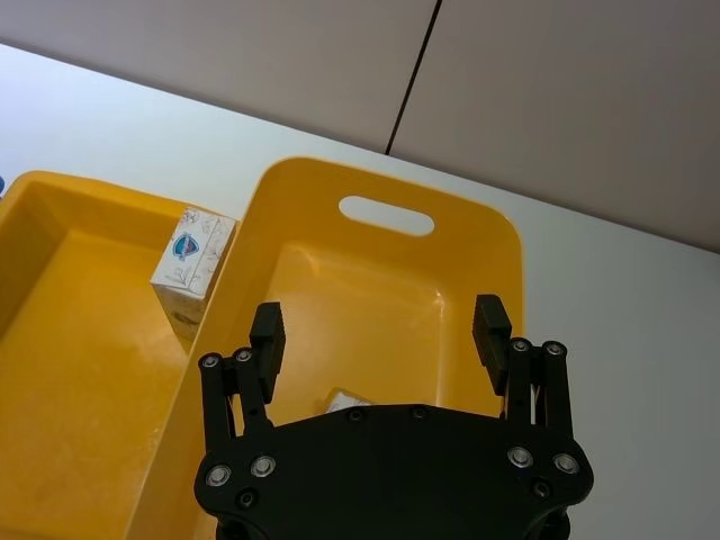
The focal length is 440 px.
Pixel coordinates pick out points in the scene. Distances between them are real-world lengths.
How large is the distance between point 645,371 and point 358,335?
302mm

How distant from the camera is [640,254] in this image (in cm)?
51.2

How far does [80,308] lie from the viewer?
351 mm

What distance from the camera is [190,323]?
321mm

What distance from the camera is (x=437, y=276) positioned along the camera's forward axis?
16.46 inches

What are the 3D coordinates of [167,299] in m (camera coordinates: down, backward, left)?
(0.020, -0.289, 0.128)

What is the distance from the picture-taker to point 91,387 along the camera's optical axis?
32.9 cm

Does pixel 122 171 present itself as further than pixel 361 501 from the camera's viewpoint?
Yes

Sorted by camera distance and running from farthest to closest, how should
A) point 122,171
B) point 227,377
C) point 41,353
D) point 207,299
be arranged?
1. point 122,171
2. point 41,353
3. point 207,299
4. point 227,377

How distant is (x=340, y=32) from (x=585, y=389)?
40.3cm

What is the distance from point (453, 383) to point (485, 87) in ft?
0.879

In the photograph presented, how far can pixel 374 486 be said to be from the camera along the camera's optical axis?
0.344ft

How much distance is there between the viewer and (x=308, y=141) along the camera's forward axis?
1.568ft

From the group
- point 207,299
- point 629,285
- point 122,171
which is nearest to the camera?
point 207,299

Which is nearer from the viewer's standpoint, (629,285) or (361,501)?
(361,501)

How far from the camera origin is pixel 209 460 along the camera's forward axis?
114 millimetres

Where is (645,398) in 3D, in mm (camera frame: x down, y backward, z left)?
(130, -436, -282)

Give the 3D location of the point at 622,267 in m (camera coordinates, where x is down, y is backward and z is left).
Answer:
(-0.002, -0.498, -0.296)

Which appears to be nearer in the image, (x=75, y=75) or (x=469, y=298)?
(x=469, y=298)

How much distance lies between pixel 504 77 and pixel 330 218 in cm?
19.9

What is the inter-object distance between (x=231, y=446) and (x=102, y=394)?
269 mm

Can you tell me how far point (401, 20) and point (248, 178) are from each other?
20.2 cm

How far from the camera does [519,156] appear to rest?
0.465m
